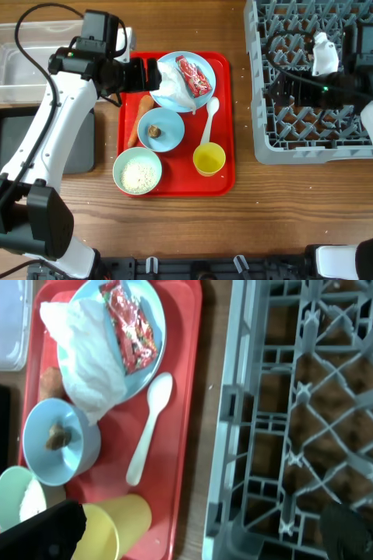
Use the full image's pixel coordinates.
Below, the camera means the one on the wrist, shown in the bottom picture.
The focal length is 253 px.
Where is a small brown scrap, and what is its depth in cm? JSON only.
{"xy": [56, 436], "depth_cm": 35.6}
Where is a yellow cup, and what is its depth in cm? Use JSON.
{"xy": [121, 521], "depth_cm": 27.6}
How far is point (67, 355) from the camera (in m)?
0.334
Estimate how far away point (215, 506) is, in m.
0.207
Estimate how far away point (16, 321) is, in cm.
43.6
